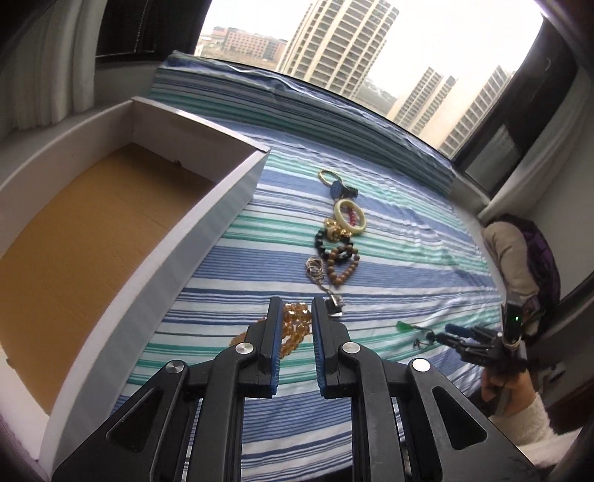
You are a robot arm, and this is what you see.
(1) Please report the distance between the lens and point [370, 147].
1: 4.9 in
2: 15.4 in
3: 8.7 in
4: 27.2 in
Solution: 4: 27.2 in
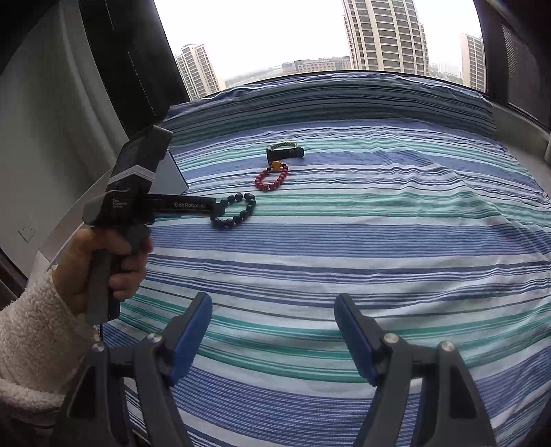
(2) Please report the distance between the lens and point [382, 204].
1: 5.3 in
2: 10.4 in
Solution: 2: 10.4 in
